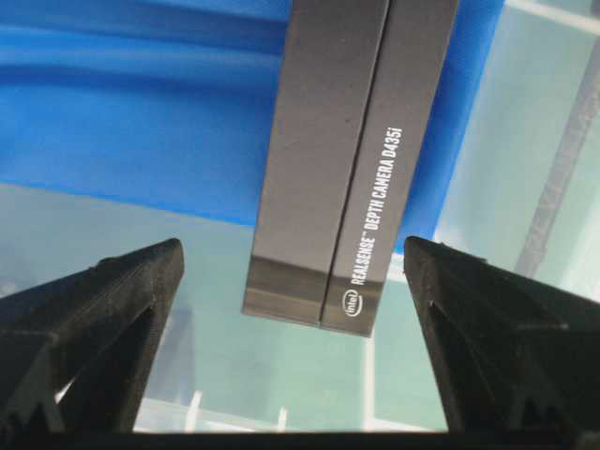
**Depth reading at the point at (134, 379)? Reply in plain English.**
The point at (134, 379) is at a depth of 128 mm.

**Which is closer to the camera if you compare the point at (490, 80) and the point at (437, 403)? Reply in plain English.**
Between the point at (490, 80) and the point at (437, 403), the lens is nearest to the point at (490, 80).

**How much larger is the depth of the point at (427, 425) than that of the point at (119, 341)? Reply in plain English.**
The range offset of the point at (427, 425) beyond the point at (119, 341) is 277 mm.

**How far is the point at (505, 294) from where the picture was taken? Reply in plain English.**
From the viewpoint of this photo, the point at (505, 294) is 108 mm away.

**How far away from the viewer does the point at (537, 424) sit? Reply in plain English.**
The point at (537, 424) sits 92 mm from the camera.

**how far is it the point at (490, 80) to the point at (119, 341)
Reply in plain English.**
The point at (490, 80) and the point at (119, 341) sit about 259 mm from each other.

